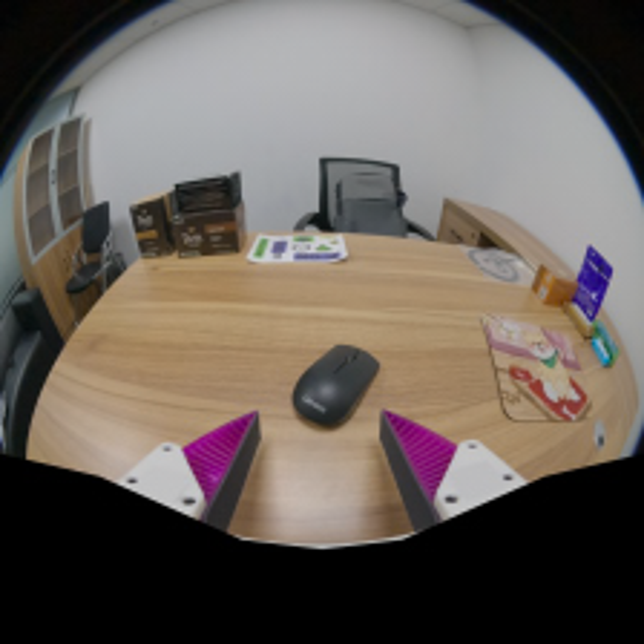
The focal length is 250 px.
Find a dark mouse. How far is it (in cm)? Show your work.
Position in the image: (332, 386)
Opposite edges: (310, 367), (358, 399)
Size in the image = √((358 − 310)² + (399 − 367)²) = 58 px
True size ≈ 5.5 cm
Depth = focal length × true size ÷ size in the image = 250 × 5.5 ÷ 58 = 23.7 cm
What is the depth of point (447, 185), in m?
1.420
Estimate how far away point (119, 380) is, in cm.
23.6
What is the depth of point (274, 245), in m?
0.523
